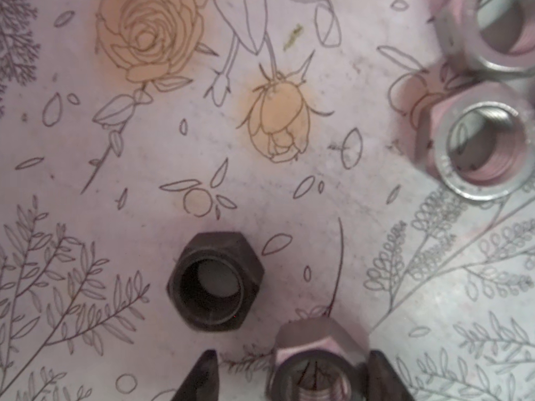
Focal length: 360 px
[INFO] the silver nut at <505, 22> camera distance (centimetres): 8.2
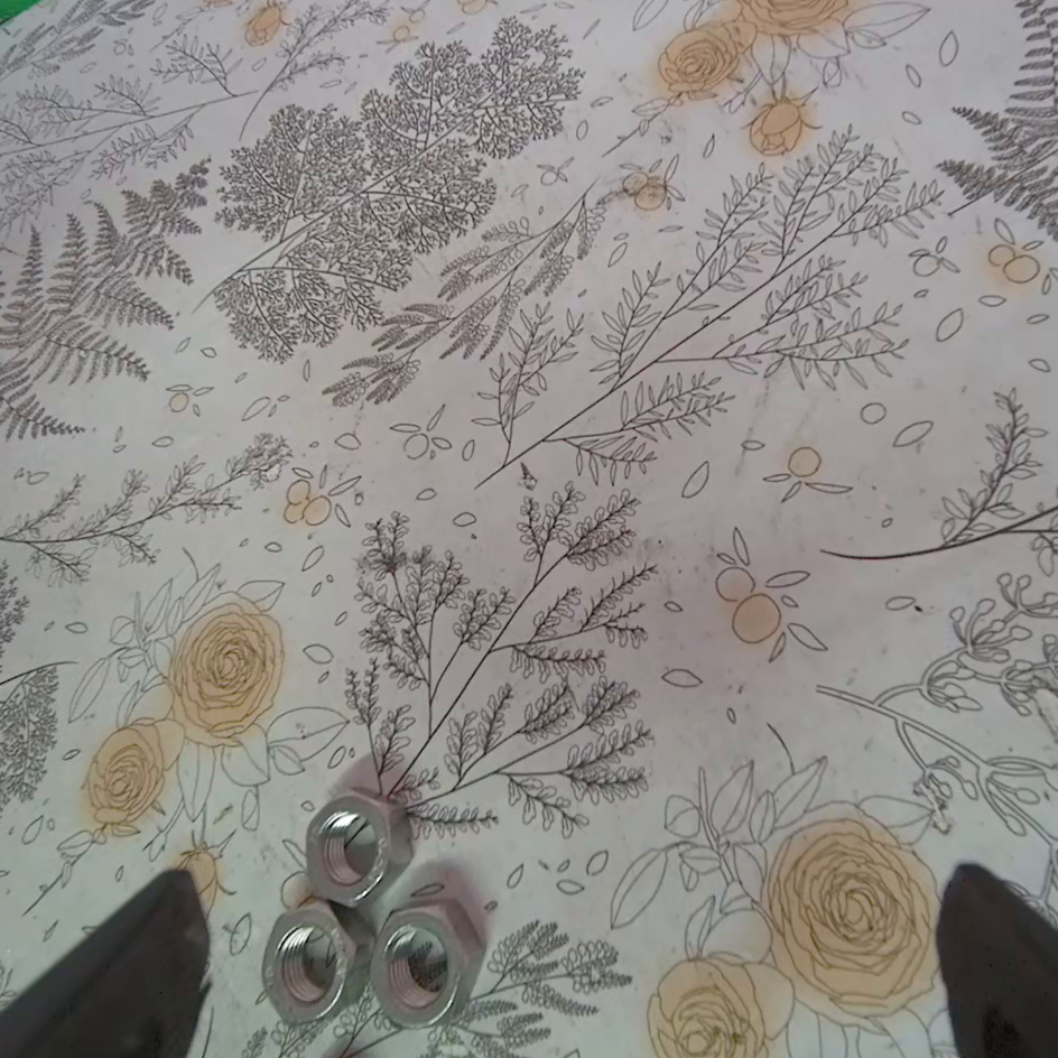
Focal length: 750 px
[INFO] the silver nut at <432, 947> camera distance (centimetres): 19.2
